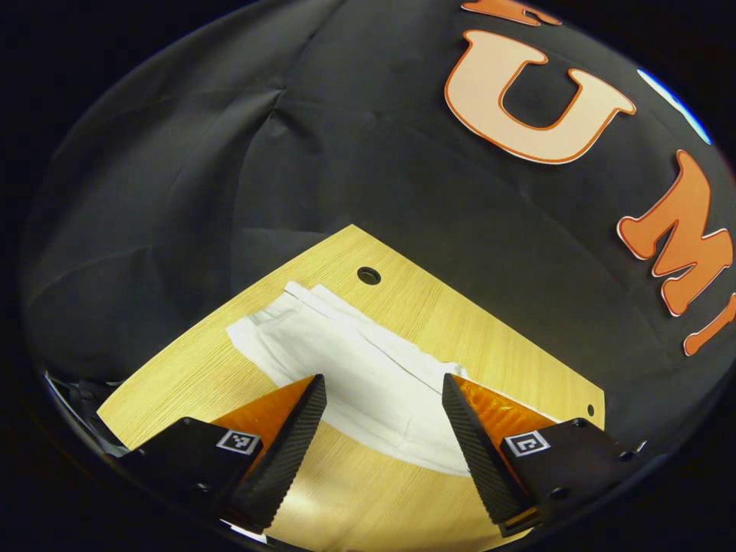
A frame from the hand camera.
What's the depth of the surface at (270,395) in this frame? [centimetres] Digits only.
10.8
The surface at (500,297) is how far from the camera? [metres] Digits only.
0.554
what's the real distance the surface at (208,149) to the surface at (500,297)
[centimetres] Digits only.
77.9
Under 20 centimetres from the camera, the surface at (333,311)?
no
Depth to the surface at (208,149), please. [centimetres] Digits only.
36.2
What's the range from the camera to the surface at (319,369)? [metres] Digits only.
0.347
